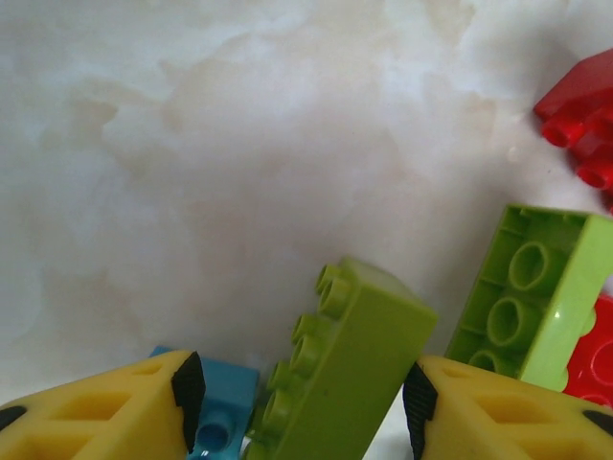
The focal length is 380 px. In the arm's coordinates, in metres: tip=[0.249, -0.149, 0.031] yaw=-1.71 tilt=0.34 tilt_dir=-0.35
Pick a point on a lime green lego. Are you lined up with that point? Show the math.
Lime green lego: pixel (356, 352)
Where the gripper would land: (303, 370)
Gap right in the image ≈ 0.012 m
Gap up in the image ≈ 0.009 m
Image right, in the arm's axes = (cos(yaw), sin(yaw)) = (cos(-1.71), sin(-1.71)) = (-0.139, -0.990)
Image up, in the arm's axes = (-sin(yaw), cos(yaw)) = (0.990, -0.139)
Move = gap right * image right + gap up * image up = 0.012 * (-0.139, -0.990) + 0.009 * (0.990, -0.139) = (0.007, -0.013) m
New position = tip + move = (0.249, -0.149) + (0.007, -0.013) = (0.256, -0.162) m
Length of the move = sqrt(0.007^2 + (-0.013)^2) = 0.015 m
Lined up (within 0.02 m)? 0.015 < 0.02, so yes
